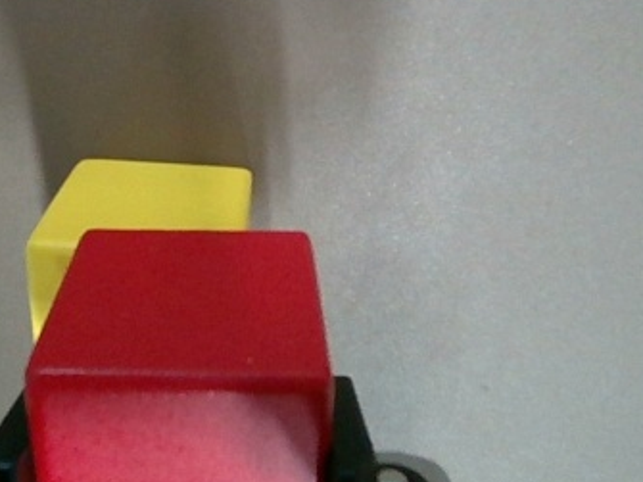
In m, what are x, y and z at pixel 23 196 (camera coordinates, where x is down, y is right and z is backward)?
(-0.013, -0.089, -0.213)

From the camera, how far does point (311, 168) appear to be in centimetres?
21.1

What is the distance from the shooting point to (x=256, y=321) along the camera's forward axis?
0.433ft

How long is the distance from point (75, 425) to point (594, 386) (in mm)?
182

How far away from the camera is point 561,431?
0.853 feet

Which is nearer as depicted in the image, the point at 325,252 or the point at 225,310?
the point at 225,310

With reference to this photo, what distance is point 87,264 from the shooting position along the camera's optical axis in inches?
5.64

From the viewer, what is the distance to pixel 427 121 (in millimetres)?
205

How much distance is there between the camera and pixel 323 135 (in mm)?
206

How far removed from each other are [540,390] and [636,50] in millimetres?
111

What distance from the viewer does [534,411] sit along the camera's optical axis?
0.256 meters

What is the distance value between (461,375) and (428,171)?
0.073 metres

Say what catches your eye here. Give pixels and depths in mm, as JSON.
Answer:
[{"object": "small matte pure-red cube", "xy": [177, 409], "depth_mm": 121}, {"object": "small matte bright-yellow cube", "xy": [139, 212], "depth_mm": 178}]

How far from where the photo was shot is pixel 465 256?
227mm

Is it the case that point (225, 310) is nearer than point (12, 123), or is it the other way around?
point (225, 310)

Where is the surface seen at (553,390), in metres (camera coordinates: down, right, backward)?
(0.047, 0.073, -0.252)

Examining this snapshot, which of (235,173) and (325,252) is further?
(325,252)

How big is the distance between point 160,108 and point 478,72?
0.284ft
